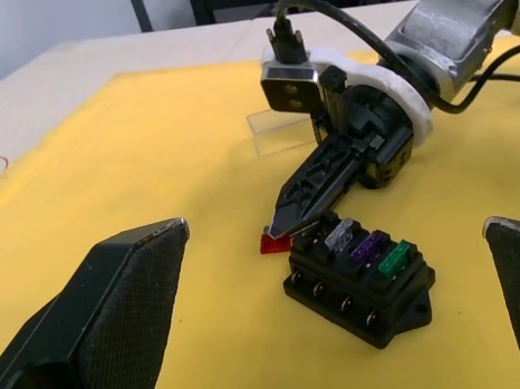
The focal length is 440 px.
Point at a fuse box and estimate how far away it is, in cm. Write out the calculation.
Location: (358, 276)
Opposite edges: (294, 245), (431, 314)
Span in pixels = sqrt((431 - 294)^2 + (314 - 245)^2) = 153 px
Physical span: about 7.1 cm
Depth = focal length * physical span / span in pixels = 440 * 7.1 / 153 = 20.4 cm
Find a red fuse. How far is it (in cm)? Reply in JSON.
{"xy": [275, 243], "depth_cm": 24.9}
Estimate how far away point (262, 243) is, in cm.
25.1
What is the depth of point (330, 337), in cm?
20.1
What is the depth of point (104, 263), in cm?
7.3
